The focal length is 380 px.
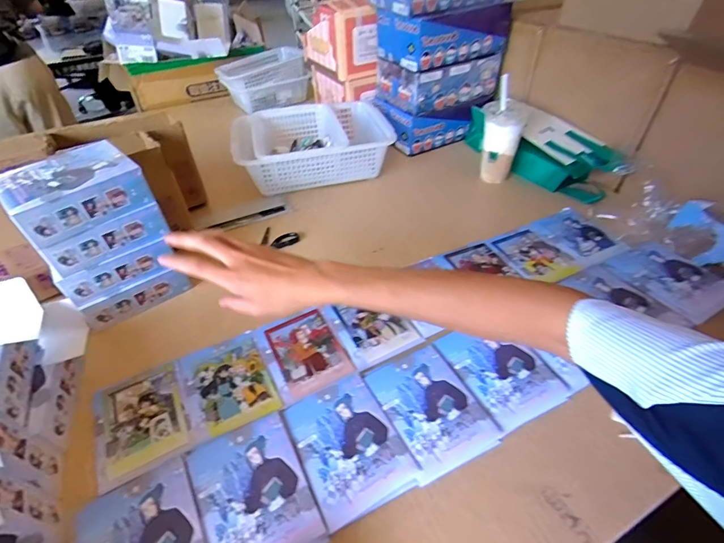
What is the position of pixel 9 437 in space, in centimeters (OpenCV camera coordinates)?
(-35.2, 16.6, 37.6)

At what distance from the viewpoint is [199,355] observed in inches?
21.45

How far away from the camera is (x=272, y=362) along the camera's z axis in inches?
20.87

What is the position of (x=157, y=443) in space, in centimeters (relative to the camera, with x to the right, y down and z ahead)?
(-24.6, 20.7, 45.5)

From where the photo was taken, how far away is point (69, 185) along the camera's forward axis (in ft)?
1.54

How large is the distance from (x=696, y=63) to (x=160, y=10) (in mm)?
1206

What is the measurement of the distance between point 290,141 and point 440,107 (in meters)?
0.37

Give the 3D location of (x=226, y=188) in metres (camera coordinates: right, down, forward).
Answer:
(-0.491, -0.301, 1.367)

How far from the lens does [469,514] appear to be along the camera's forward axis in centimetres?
39.0

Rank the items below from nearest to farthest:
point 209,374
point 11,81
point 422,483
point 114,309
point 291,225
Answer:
point 422,483, point 209,374, point 114,309, point 291,225, point 11,81

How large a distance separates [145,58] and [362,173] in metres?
0.81

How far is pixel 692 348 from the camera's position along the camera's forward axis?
10.37 inches

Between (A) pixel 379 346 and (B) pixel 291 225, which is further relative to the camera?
(B) pixel 291 225

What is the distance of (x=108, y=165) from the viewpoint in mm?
503

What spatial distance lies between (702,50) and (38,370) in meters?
0.93

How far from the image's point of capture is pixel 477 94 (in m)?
0.87

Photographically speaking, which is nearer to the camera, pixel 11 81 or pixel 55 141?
pixel 55 141

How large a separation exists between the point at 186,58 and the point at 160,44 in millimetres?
92

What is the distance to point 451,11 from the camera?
77.0 centimetres

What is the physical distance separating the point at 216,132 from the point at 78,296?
0.90m

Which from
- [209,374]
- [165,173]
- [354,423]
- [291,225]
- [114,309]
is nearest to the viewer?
[354,423]

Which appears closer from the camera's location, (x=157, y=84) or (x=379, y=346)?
(x=379, y=346)

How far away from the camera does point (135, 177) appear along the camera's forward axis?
502 mm
